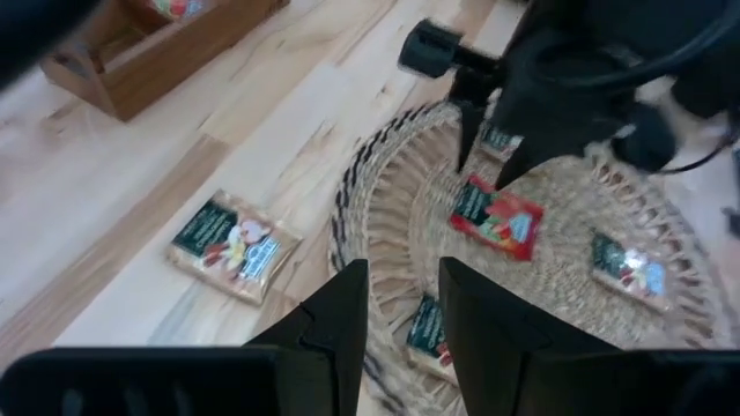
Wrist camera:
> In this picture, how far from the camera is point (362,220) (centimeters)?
29 centimeters.
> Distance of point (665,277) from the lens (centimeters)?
33 centimeters.
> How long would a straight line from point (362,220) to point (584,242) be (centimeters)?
20 centimeters.
